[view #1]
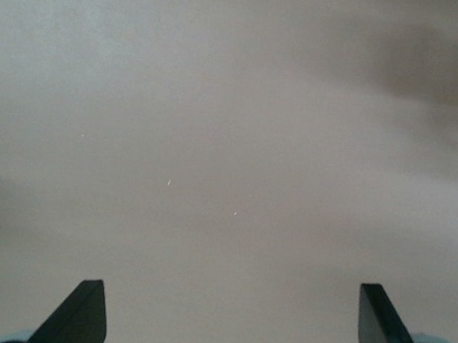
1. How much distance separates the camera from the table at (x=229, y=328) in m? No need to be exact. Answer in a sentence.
In camera coordinates, the table at (x=229, y=328) has a depth of 0.62 m.
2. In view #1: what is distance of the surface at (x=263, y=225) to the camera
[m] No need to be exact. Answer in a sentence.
The camera is separated from the surface at (x=263, y=225) by 0.60 m.
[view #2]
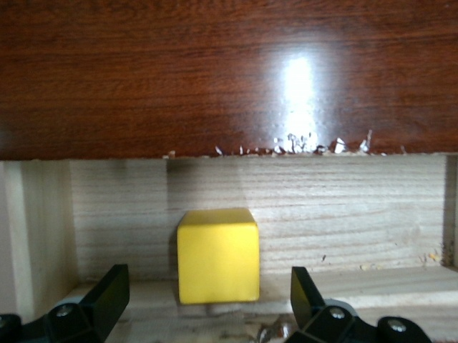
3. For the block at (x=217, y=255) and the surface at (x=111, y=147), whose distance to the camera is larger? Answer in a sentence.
When the block at (x=217, y=255) and the surface at (x=111, y=147) are compared by camera distance, the farther is the block at (x=217, y=255).
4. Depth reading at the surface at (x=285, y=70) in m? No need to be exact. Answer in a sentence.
The depth of the surface at (x=285, y=70) is 0.13 m.
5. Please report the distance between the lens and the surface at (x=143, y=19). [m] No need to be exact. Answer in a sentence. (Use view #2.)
The z-distance from the camera to the surface at (x=143, y=19) is 0.12 m.
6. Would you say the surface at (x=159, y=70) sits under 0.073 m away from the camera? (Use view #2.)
No.
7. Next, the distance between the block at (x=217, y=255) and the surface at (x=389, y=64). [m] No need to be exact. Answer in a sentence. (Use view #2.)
The direct distance between the block at (x=217, y=255) and the surface at (x=389, y=64) works out to 0.14 m.
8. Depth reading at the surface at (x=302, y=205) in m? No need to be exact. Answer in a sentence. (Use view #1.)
The surface at (x=302, y=205) lies at roughly 0.59 m from the camera.
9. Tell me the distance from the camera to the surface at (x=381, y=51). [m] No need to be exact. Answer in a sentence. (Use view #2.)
The surface at (x=381, y=51) sits 0.13 m from the camera.
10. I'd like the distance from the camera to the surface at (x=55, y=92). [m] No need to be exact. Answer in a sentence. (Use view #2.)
The z-distance from the camera to the surface at (x=55, y=92) is 0.12 m.
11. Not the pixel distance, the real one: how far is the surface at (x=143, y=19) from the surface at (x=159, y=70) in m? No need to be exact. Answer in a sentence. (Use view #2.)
Going straight from the surface at (x=143, y=19) to the surface at (x=159, y=70) covers 0.02 m.
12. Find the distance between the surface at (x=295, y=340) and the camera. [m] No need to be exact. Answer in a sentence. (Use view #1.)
The camera sees the surface at (x=295, y=340) at a depth of 0.62 m.
